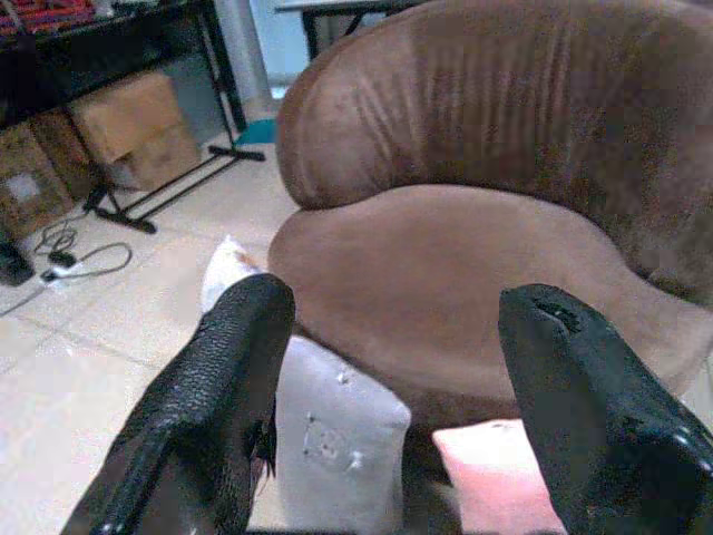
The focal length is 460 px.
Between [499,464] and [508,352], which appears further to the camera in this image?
[499,464]

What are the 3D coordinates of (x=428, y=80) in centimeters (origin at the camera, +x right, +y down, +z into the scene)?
(14.3, -38.8, 93.7)

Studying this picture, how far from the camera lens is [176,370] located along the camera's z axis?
6.6 centimetres

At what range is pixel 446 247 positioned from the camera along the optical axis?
0.784 meters

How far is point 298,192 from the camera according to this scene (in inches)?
38.39

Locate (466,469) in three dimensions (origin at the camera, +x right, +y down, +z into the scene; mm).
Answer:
(134, 255, 570)

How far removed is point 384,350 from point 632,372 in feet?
2.035

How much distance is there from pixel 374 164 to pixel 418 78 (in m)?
0.197

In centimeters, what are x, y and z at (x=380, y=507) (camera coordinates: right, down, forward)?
(3.0, 34.1, 64.2)

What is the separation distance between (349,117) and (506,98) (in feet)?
1.029

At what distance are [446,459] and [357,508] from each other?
151 millimetres

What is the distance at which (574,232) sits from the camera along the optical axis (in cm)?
81.2

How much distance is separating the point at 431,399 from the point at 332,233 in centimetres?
37.3

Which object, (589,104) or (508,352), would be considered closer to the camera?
(508,352)

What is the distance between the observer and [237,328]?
7.4cm

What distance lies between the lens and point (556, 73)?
0.827 meters

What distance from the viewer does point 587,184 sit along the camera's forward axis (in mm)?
826

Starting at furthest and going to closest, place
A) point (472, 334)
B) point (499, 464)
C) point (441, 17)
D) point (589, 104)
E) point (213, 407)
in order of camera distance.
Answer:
1. point (441, 17)
2. point (589, 104)
3. point (472, 334)
4. point (499, 464)
5. point (213, 407)

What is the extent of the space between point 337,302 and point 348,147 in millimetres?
371

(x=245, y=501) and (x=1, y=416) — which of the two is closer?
(x=245, y=501)

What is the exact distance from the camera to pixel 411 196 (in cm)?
97.3

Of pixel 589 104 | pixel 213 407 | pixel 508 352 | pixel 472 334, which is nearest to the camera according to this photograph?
pixel 213 407

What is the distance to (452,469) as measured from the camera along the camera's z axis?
0.591 meters
